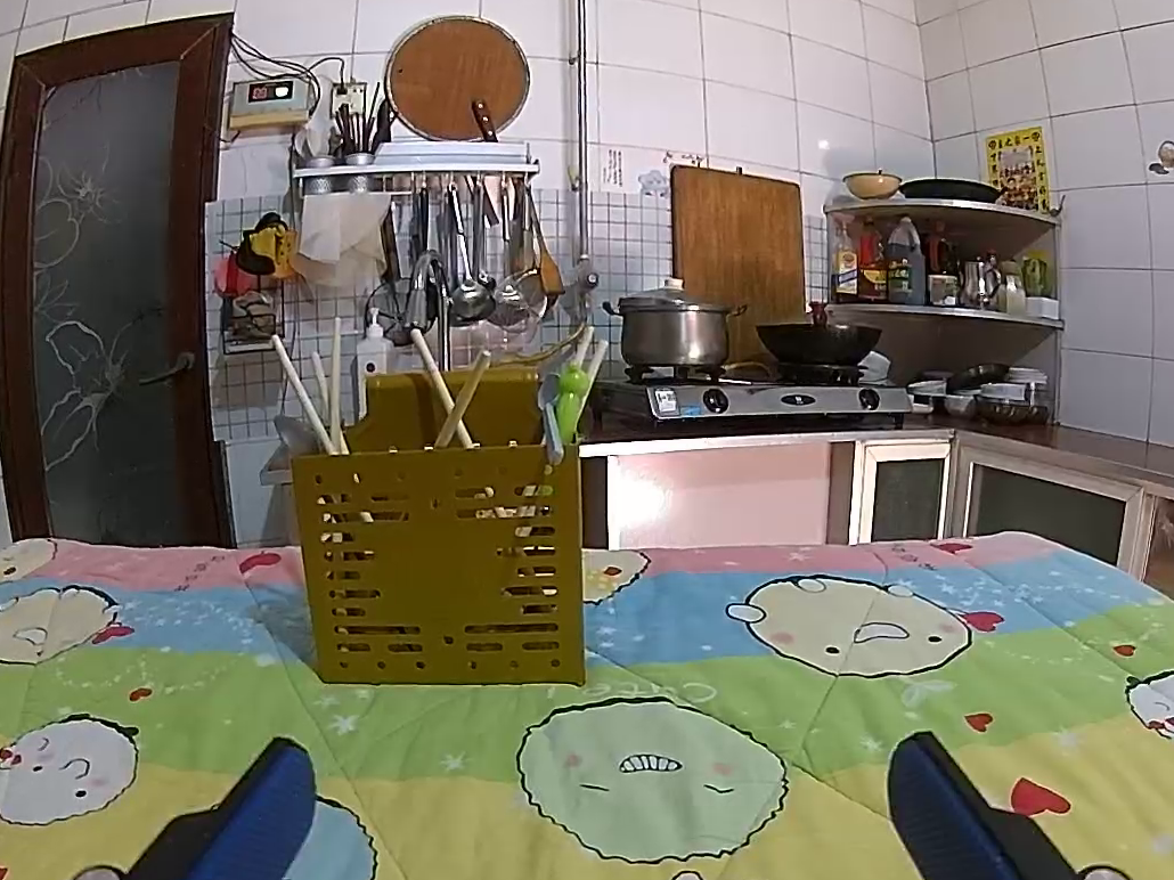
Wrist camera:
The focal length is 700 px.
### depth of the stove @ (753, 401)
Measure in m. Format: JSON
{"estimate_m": 1.427}

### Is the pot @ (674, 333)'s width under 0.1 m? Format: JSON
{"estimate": false}

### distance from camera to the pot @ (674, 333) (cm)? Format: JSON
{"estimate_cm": 146.0}

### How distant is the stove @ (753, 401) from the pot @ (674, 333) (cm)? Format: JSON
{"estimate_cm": 22.6}

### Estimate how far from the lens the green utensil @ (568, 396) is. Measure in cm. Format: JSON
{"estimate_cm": 40.0}

